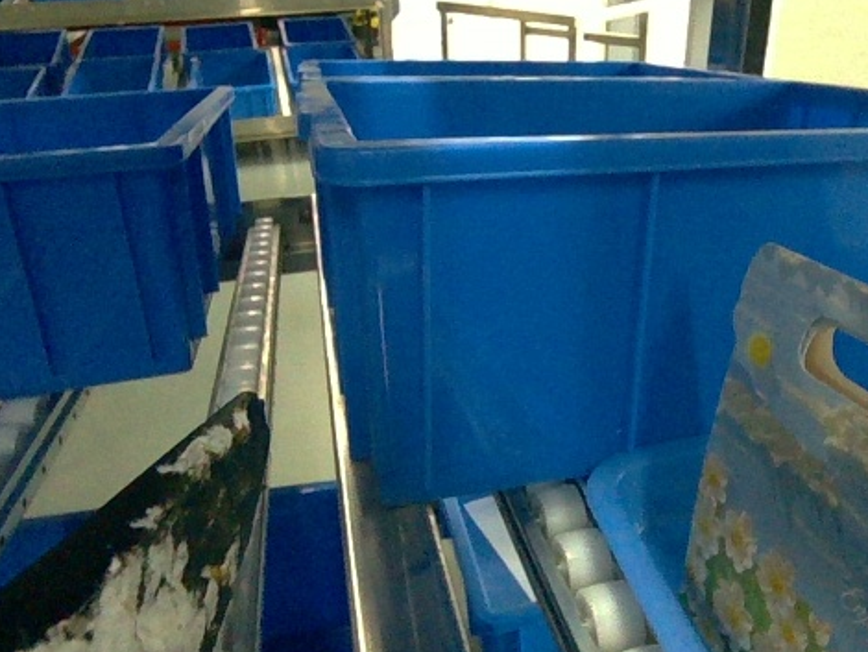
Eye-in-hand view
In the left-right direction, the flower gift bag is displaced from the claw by 3.2 inches right.
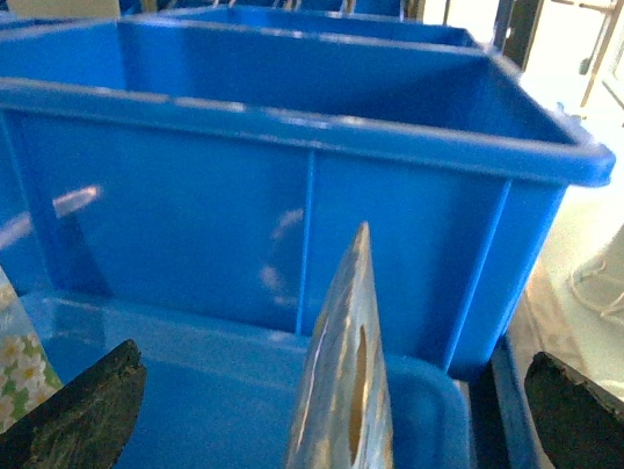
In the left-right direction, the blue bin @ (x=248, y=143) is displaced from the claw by 1.4 inches left.
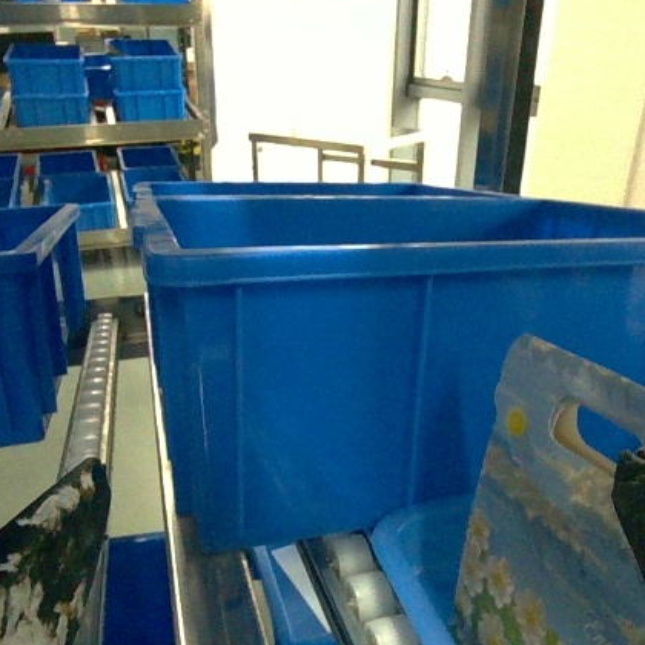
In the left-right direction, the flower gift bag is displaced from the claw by 3.2 inches right.
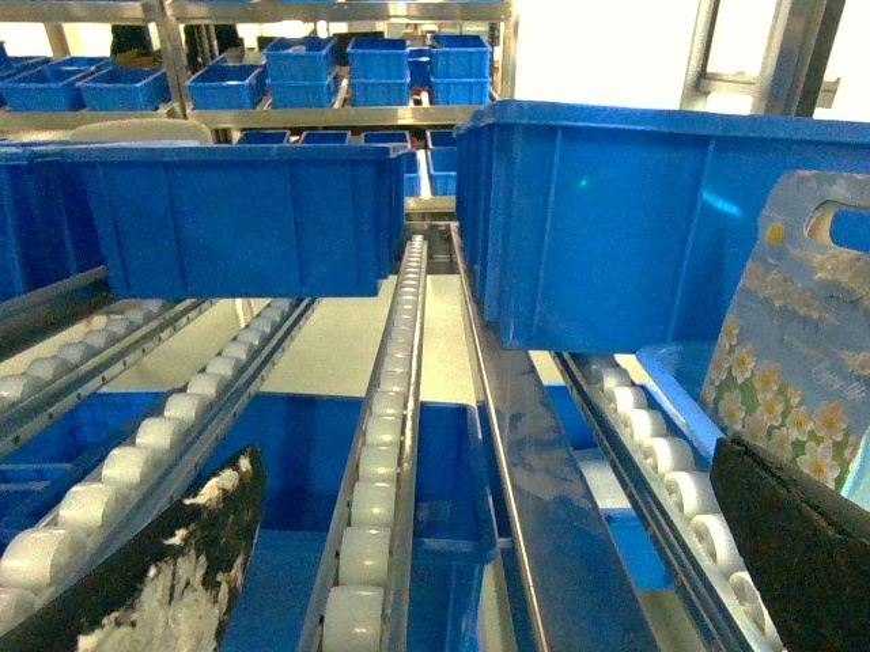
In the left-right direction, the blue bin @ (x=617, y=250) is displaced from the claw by 4.3 inches right.
